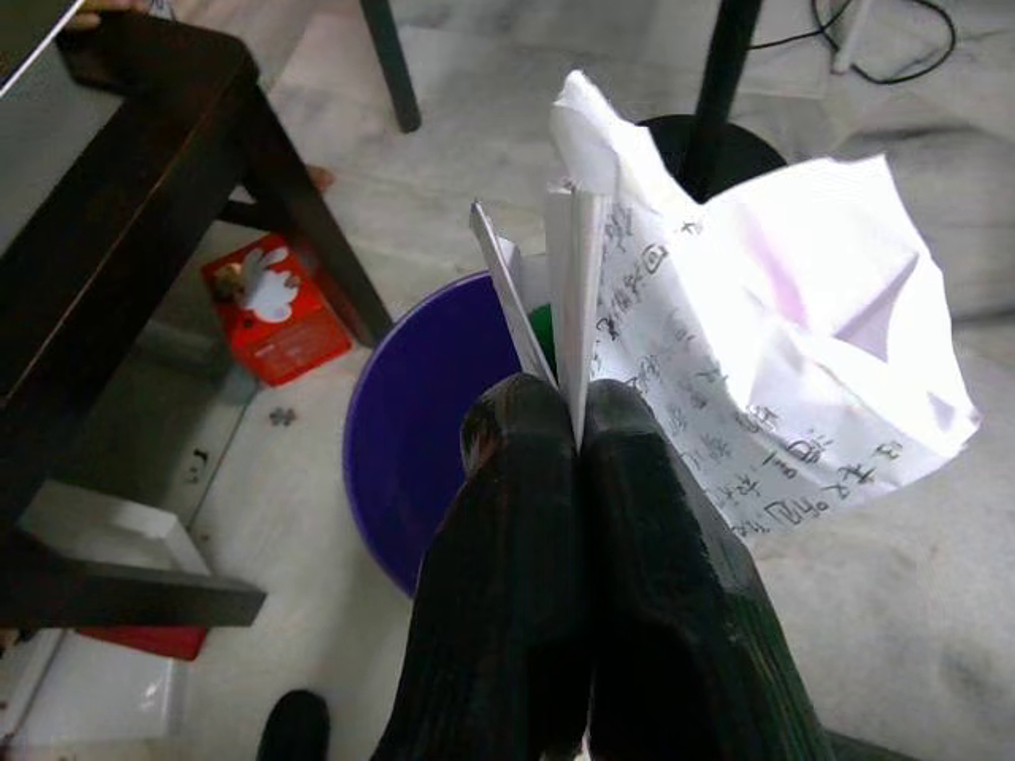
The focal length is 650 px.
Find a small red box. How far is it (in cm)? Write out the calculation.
Pixel: (283, 332)
Edges: (241, 248), (304, 371)
Size in the image = √((304 - 241)² + (371 - 248)²) = 138 px
Physical size ≈ 16.1 cm
Depth = focal length · physical size / size in the image = 650 · 16.1 / 138 = 75.8 cm
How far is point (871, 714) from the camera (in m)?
0.64
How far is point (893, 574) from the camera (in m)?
0.68
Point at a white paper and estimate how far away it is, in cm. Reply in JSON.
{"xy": [773, 316], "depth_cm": 10.6}
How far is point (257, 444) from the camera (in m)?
0.80
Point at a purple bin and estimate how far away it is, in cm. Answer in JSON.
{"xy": [406, 492], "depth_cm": 53.3}
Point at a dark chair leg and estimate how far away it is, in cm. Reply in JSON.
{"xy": [406, 111], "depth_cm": 88.9}
